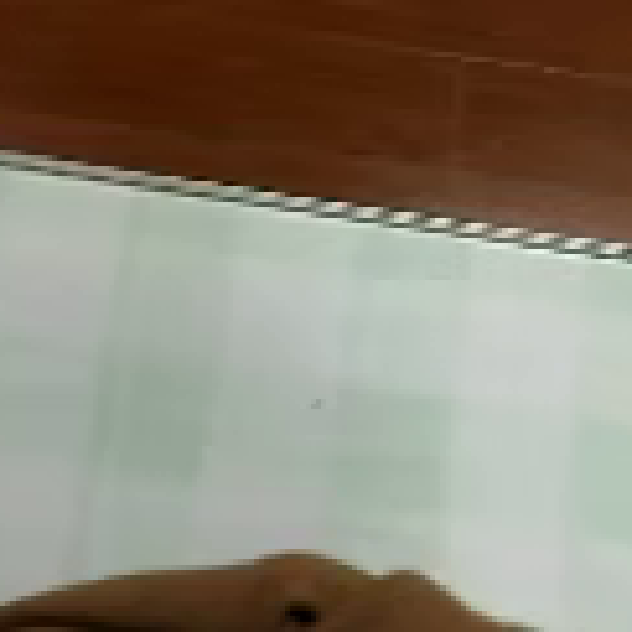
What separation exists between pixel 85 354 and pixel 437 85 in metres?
0.165

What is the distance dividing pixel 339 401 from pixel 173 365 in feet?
0.193

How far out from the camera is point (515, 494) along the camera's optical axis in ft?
1.334

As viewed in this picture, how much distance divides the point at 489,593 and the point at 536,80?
0.630 feet

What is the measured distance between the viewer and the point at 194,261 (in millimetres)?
422

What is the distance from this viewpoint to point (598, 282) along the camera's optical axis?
0.435m

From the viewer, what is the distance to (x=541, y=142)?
45.0cm

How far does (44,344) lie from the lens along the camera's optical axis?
0.407 meters

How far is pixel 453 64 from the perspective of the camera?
1.493 ft

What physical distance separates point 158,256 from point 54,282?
0.123 feet

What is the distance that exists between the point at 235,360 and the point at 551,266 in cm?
11.9

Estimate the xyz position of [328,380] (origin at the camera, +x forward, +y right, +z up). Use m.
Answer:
(0.414, 0.004, -0.023)

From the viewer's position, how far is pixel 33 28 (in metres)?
0.445

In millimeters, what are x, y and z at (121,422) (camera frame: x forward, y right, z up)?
(401, -66, -36)

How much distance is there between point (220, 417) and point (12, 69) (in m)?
0.151

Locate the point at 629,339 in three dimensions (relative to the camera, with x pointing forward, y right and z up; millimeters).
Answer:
(430, 111, -9)

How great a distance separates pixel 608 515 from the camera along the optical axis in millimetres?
408

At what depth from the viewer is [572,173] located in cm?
44.7
